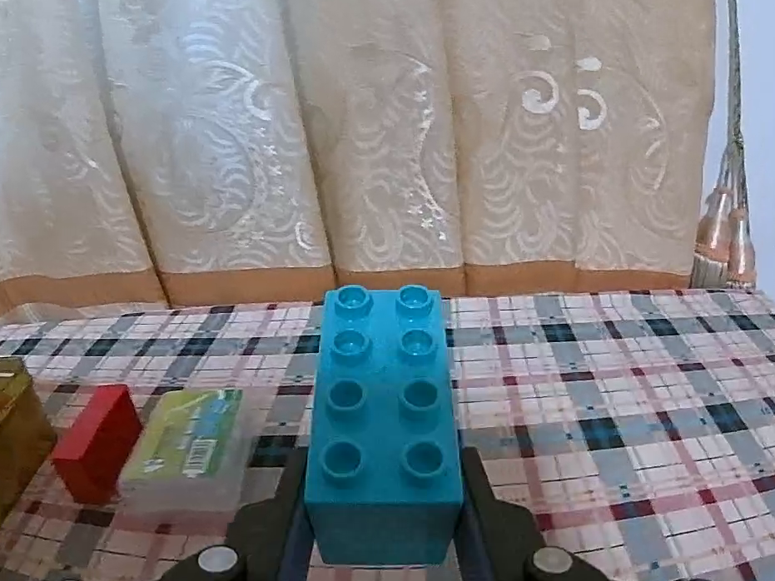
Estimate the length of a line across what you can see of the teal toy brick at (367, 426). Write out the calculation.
True span ≈ 3.1 cm
Endpoints: (310, 426), (456, 426)
Apparent span = 456 − 310 = 146 px
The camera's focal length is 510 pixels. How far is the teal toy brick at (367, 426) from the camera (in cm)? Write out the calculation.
Distance = focal length × true span ÷ apparent span = 510 × 3.1 ÷ 146 = 10.8 cm
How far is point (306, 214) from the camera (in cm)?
36.4
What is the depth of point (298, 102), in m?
0.325
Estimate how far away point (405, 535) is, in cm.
10.5
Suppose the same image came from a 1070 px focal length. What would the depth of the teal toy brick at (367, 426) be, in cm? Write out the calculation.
Distance = focal length × true span ÷ apparent span = 1070 × 3.1 ÷ 146 = 22.7 cm
